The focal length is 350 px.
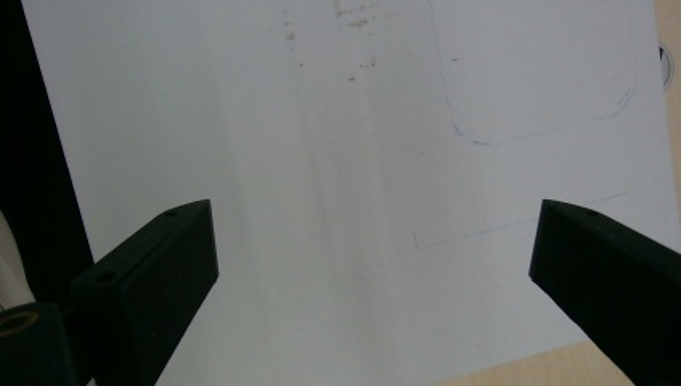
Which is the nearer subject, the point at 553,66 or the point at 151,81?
the point at 151,81

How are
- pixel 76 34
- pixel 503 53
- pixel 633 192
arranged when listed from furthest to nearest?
pixel 633 192 → pixel 503 53 → pixel 76 34

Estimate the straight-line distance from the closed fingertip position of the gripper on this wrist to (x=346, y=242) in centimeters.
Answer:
20.0

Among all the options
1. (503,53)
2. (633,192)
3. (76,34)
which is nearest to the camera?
(76,34)

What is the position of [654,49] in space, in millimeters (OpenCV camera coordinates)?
(302, -138, 333)

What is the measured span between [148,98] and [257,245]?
0.149m

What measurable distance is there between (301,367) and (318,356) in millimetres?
18

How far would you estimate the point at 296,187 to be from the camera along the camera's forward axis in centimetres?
30.1

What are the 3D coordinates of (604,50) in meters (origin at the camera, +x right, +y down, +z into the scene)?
(0.250, -0.134, 0.327)

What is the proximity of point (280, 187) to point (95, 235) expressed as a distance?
154mm

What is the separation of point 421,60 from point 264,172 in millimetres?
169

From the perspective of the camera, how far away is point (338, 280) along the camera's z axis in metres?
0.309

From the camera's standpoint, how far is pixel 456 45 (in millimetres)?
311

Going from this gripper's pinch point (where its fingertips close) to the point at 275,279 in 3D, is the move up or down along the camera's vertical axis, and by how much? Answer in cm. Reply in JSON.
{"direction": "down", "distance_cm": 6.8}

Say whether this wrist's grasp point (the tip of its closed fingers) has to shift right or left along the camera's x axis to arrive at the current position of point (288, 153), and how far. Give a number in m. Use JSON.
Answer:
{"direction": "left", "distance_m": 0.053}

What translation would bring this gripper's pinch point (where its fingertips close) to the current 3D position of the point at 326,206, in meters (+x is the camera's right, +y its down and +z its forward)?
(-0.020, 0.006, 0.193)

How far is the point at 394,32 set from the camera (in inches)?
11.94

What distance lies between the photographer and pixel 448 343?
1.067ft

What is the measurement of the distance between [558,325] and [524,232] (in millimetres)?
100

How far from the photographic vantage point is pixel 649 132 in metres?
0.337

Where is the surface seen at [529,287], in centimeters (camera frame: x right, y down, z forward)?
(18.1, 9.0, 33.2)

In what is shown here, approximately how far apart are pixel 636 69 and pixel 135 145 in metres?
0.461

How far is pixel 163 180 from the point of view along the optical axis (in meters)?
0.287

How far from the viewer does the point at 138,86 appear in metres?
0.282

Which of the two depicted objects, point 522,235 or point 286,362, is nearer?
point 286,362

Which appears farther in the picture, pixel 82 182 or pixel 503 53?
pixel 503 53

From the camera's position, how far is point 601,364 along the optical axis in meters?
0.346
